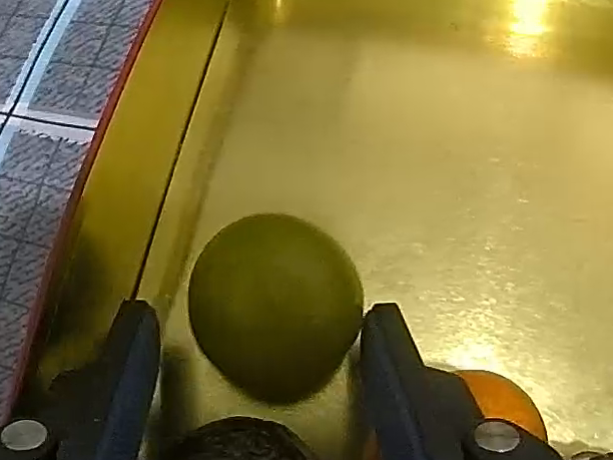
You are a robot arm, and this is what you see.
Give me the width of the green fruit at (x=272, y=295), please. I need it in metres. Reply in plain English. To fit around the green fruit at (x=272, y=295), the fingers should spread 0.031 m.
